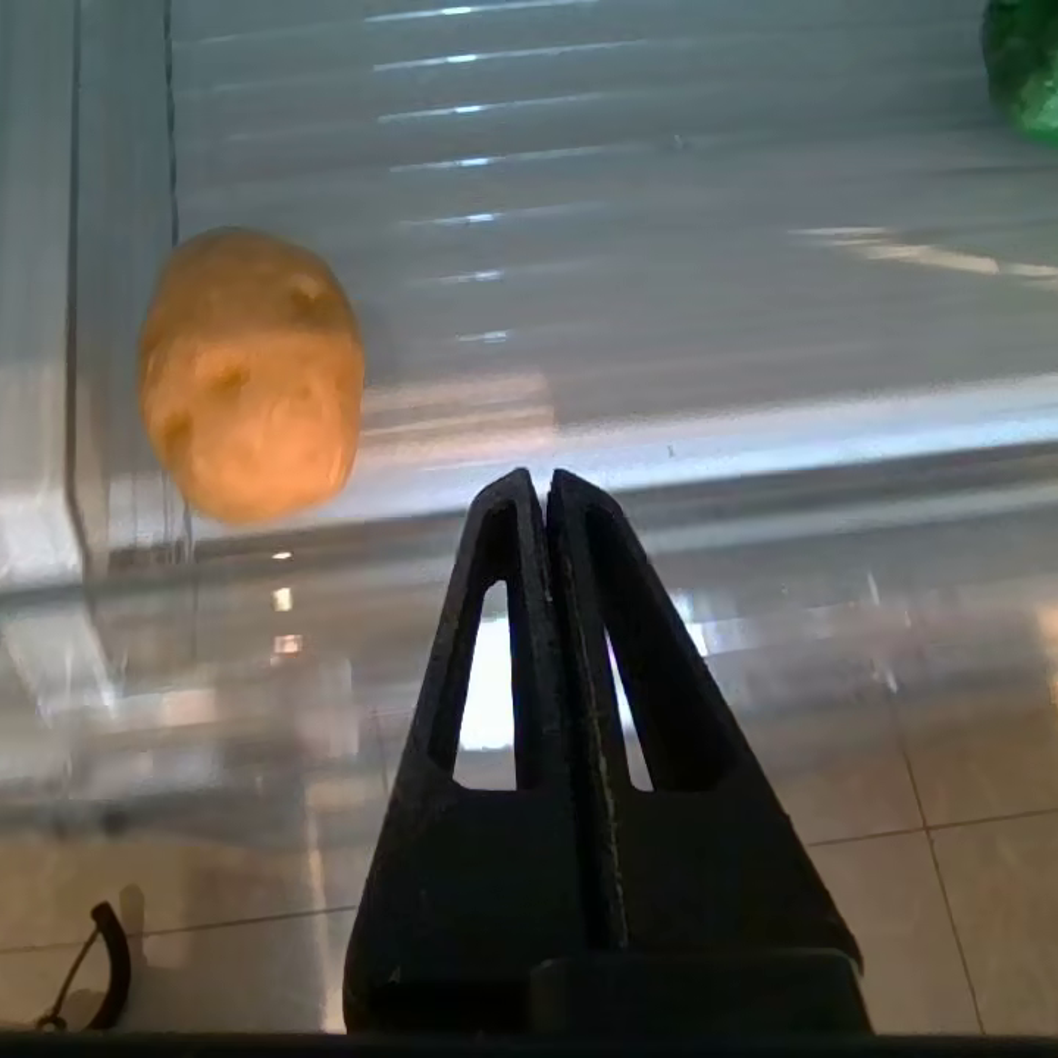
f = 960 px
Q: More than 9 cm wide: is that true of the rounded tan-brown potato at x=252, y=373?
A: Nope.
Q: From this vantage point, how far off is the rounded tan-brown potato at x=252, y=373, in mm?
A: About 258 mm.
